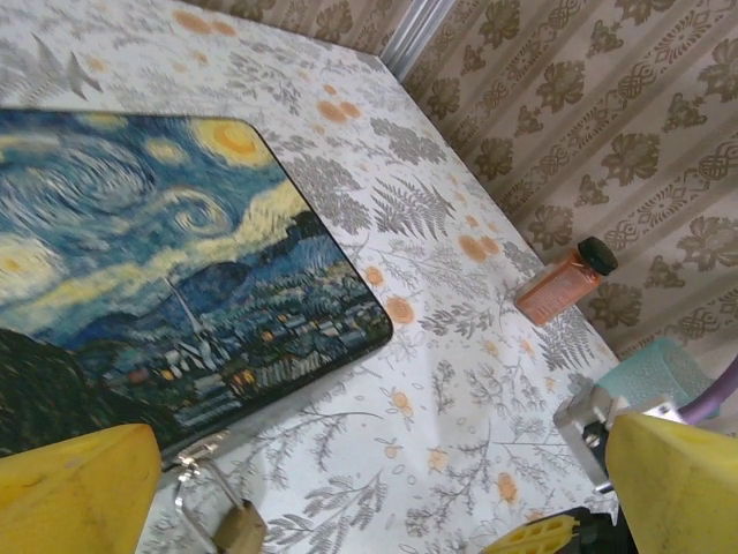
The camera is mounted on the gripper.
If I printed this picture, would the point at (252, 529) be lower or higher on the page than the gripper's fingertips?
lower
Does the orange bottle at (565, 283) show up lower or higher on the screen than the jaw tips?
higher
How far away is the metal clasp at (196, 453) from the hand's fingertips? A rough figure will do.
0.11 meters
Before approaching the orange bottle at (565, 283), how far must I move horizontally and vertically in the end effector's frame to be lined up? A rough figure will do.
right: 0.20 meters, then down: 0.14 meters
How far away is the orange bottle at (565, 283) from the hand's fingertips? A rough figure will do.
0.42 meters
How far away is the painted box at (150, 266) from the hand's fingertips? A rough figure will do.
0.15 meters
